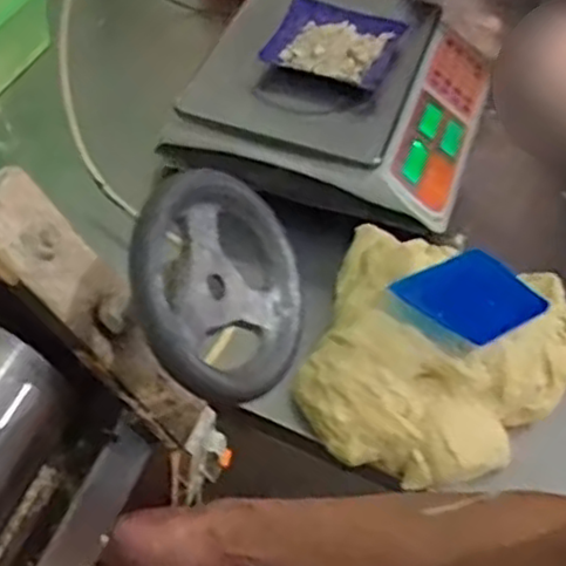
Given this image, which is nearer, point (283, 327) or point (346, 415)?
point (283, 327)

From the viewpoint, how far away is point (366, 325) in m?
0.74

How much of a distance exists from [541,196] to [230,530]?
0.60 m

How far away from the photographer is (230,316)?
437mm

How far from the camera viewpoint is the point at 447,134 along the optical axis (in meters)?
0.95

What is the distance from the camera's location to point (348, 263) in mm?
802

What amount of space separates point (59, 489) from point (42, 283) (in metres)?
0.17

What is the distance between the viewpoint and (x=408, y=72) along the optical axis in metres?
0.94

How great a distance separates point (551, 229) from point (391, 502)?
0.58 m

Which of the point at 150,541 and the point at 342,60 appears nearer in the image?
the point at 150,541

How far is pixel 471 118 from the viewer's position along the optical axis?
974 mm

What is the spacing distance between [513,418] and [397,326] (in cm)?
13.9

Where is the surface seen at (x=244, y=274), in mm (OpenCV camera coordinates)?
(-22, -5, 455)

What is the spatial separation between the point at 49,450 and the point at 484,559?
0.27m

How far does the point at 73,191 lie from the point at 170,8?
12.95 inches

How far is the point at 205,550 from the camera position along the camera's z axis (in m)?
0.59

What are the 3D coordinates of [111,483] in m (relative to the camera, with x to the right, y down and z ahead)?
(-0.105, 0.123, 0.486)

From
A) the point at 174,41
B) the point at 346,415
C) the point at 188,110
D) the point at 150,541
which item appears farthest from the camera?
the point at 174,41

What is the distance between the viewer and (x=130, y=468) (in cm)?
49.7

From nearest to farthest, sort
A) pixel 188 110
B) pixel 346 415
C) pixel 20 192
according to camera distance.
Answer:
pixel 20 192
pixel 346 415
pixel 188 110

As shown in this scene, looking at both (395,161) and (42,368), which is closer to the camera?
(42,368)

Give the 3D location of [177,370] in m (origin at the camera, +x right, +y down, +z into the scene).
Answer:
(-0.053, 0.044, 0.396)

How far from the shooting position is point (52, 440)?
0.48m
